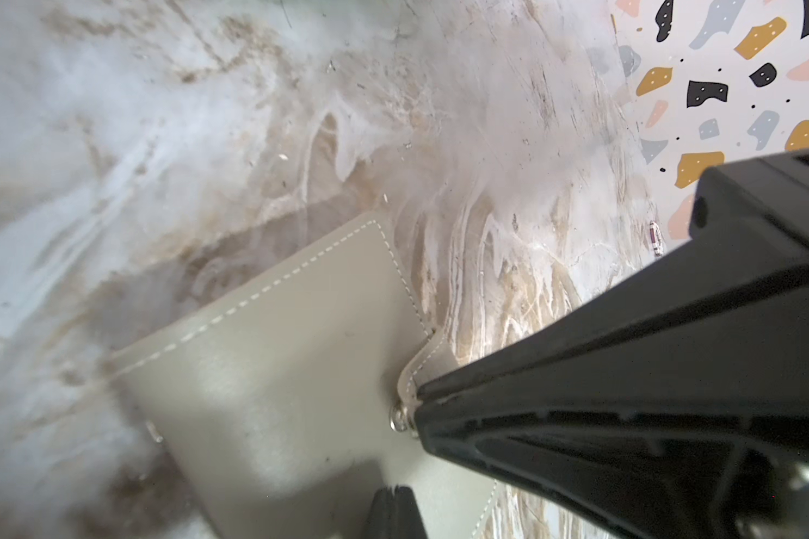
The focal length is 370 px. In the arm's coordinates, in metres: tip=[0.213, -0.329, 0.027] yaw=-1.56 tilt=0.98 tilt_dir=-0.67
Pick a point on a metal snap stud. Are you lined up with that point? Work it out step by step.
Metal snap stud: at (398, 423)
Going straight down, the gripper lands at: (347, 502)
Error right in the image ≈ 0.004 m
Error up in the image ≈ 0.021 m
Image right, in the arm's axes = (cos(yaw), sin(yaw)) = (cos(-1.56), sin(-1.56)) = (0.011, -1.000)
Image up, in the arm's axes = (-sin(yaw), cos(yaw)) = (1.000, 0.011)
Move = error right × image right + error up × image up = 0.004 × (0.011, -1.000) + 0.021 × (1.000, 0.011) = (0.021, -0.004) m
New position = tip + move = (0.213, -0.329) + (0.021, -0.004) = (0.234, -0.333) m
Distance to move = √(0.021² + (-0.004)²) = 0.021 m
Lined up (within 0.02 m)? 0.021 ≥ 0.02, so no
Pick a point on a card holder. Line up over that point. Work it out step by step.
Card holder: at (284, 367)
Going straight down, the gripper lands at: (347, 502)
Error right in the image ≈ -0.031 m
Error up in the image ≈ 0.033 m
Image right, in the arm's axes = (cos(yaw), sin(yaw)) = (cos(-1.56), sin(-1.56)) = (0.011, -1.000)
Image up, in the arm's axes = (-sin(yaw), cos(yaw)) = (1.000, 0.011)
Move = error right × image right + error up × image up = -0.031 × (0.011, -1.000) + 0.033 × (1.000, 0.011) = (0.033, 0.031) m
New position = tip + move = (0.213, -0.329) + (0.033, 0.031) = (0.246, -0.298) m
Distance to move = √(0.033² + 0.031²) = 0.045 m
Lined up before moving (within 0.02 m)? 0.045 ≥ 0.02, so no
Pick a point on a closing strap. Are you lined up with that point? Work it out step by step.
Closing strap: at (417, 365)
Going straight down, the gripper lands at: (347, 502)
Error right in the image ≈ 0.011 m
Error up in the image ≈ 0.036 m
Image right, in the arm's axes = (cos(yaw), sin(yaw)) = (cos(-1.56), sin(-1.56)) = (0.011, -1.000)
Image up, in the arm's axes = (-sin(yaw), cos(yaw)) = (1.000, 0.011)
Move = error right × image right + error up × image up = 0.011 × (0.011, -1.000) + 0.036 × (1.000, 0.011) = (0.036, -0.011) m
New position = tip + move = (0.213, -0.329) + (0.036, -0.011) = (0.249, -0.340) m
Distance to move = √(0.036² + (-0.011)²) = 0.038 m
Lined up (within 0.02 m)? 0.038 ≥ 0.02, so no
